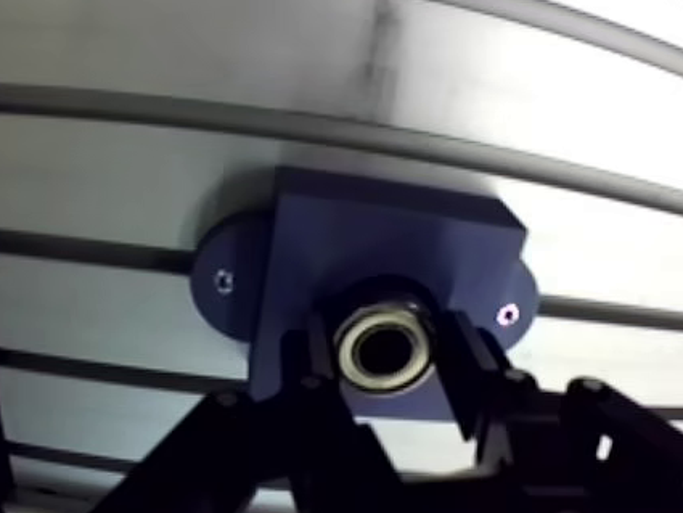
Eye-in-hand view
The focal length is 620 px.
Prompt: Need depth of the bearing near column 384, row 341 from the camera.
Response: 18.3 centimetres

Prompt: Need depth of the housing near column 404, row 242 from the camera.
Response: 17.8 centimetres

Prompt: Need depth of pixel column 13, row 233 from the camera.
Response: 19.3 centimetres

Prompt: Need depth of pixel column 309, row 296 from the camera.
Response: 18.1 centimetres

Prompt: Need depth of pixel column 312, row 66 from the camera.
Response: 17.4 centimetres

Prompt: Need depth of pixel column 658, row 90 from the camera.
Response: 18.9 centimetres

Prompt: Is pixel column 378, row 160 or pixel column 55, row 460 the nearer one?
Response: pixel column 378, row 160

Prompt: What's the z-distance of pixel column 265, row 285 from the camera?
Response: 17.8 centimetres

